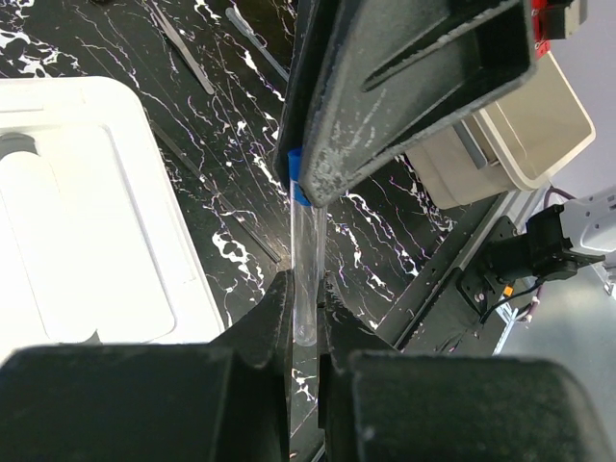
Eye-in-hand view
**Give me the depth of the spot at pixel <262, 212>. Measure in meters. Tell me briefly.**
0.420 m.

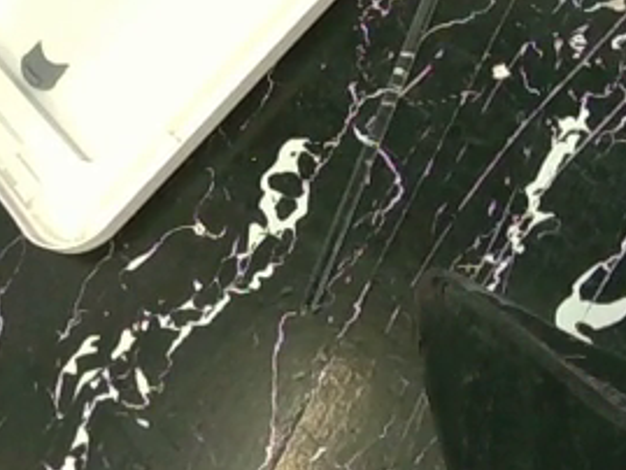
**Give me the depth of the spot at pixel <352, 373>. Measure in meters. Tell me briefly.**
0.361 m.

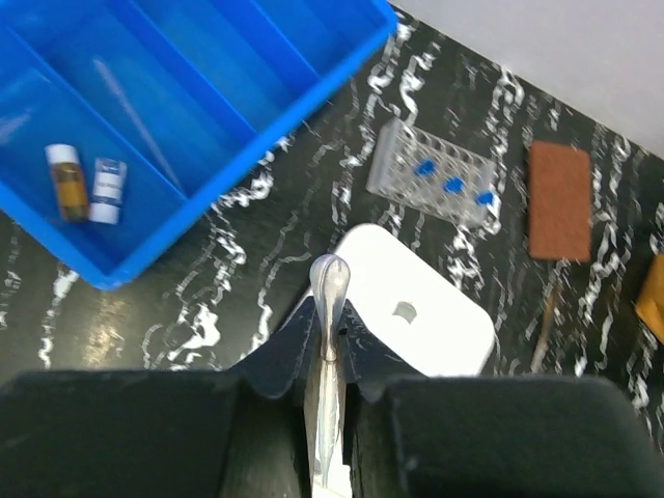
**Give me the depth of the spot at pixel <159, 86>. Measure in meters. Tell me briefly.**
0.375 m.

